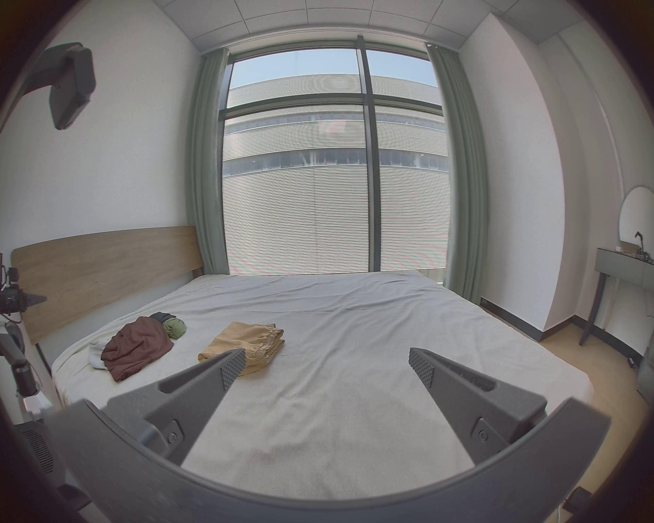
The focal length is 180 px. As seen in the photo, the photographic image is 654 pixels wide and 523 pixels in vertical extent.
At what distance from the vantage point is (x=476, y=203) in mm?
1254

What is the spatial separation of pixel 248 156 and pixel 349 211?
109.8 cm

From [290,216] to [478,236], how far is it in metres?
1.757

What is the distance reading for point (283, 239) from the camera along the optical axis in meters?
1.570

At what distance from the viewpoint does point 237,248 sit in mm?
1574

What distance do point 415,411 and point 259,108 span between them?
2235 millimetres

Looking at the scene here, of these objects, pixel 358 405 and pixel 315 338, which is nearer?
pixel 358 405

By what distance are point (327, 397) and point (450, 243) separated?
1616 mm

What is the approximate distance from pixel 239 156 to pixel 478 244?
2402mm

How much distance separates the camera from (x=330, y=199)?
1516mm

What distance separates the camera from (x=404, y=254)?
150.6 cm

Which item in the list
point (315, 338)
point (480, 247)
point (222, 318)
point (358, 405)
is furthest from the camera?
point (480, 247)

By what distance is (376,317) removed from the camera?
0.740 meters

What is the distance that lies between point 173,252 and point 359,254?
159.1 cm

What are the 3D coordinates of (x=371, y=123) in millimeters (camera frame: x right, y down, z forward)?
(392, -1209, 1275)

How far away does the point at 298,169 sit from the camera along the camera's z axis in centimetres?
146.1

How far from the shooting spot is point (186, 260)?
1266 millimetres

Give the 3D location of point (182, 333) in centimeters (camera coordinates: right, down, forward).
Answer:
(-60.6, 30.2, 58.7)

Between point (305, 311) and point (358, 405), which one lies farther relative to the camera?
point (305, 311)

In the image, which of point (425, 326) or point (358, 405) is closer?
point (358, 405)

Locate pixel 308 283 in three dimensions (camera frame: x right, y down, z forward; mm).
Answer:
(-129, 157, 1245)

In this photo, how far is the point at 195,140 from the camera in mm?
1191

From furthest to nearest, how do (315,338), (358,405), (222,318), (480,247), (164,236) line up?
(480,247), (164,236), (222,318), (315,338), (358,405)
